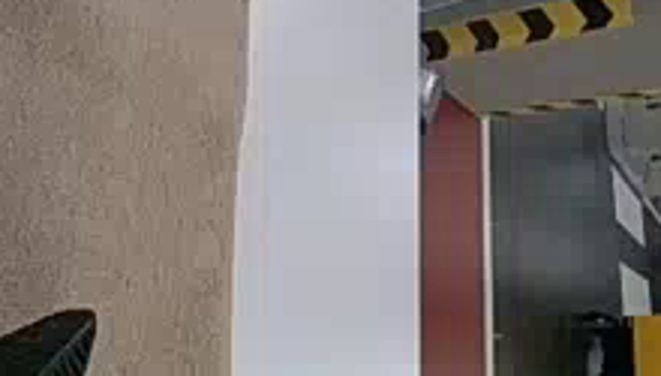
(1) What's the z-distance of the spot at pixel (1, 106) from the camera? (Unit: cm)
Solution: 22cm
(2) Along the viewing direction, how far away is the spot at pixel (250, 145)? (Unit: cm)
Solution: 34cm
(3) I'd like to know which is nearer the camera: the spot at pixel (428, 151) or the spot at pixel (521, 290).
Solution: the spot at pixel (428, 151)
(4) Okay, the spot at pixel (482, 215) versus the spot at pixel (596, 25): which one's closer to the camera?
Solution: the spot at pixel (596, 25)
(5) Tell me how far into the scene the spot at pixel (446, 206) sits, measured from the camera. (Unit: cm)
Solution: 270cm
